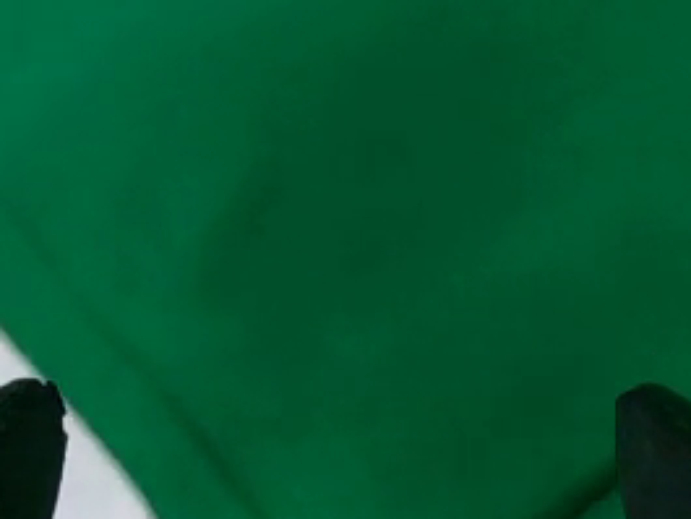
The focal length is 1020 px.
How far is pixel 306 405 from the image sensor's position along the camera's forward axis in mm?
189

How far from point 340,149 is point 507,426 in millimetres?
57

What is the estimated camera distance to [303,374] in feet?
0.615

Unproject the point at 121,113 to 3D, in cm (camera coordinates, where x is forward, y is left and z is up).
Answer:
(18.4, 4.0, 2.6)

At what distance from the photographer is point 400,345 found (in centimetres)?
18.1

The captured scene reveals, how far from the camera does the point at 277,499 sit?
0.196m

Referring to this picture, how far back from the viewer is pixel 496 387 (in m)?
0.178

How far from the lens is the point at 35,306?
0.200 metres

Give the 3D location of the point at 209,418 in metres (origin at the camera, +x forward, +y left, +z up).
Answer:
(0.195, 0.026, -0.031)

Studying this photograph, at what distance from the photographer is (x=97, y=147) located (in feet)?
0.613

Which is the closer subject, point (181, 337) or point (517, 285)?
point (517, 285)

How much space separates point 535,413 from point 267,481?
0.177 feet

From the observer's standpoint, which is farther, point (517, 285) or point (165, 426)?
point (165, 426)

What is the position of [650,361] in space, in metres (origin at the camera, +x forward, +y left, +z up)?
(0.169, -0.051, -0.017)

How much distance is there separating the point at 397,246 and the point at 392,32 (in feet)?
0.118

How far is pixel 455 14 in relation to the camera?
163 mm

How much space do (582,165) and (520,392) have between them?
0.135 ft

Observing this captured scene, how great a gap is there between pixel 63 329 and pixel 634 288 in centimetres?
10.8

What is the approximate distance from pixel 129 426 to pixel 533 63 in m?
0.104

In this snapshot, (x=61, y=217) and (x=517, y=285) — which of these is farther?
(x=61, y=217)

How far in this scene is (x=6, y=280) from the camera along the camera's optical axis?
200 millimetres
